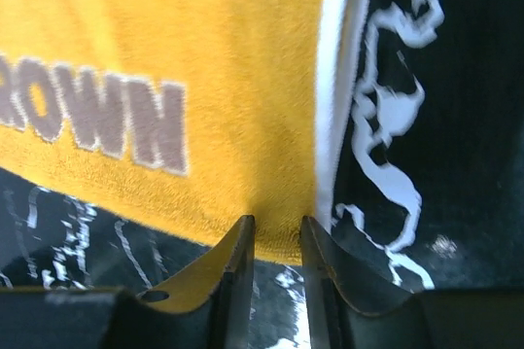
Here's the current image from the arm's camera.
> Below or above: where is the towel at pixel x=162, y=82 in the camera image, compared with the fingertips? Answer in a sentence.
In the camera image, the towel at pixel x=162, y=82 is above the fingertips.
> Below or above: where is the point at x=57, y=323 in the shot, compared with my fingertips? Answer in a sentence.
The point at x=57, y=323 appears below the fingertips in the shot.
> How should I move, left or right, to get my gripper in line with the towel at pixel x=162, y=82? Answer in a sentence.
To bring the tool in line with the towel, nudge it left.
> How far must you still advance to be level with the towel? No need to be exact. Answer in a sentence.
Along the gripper's pointing direction, the towel lies ahead of the fingertips by 41 millimetres.
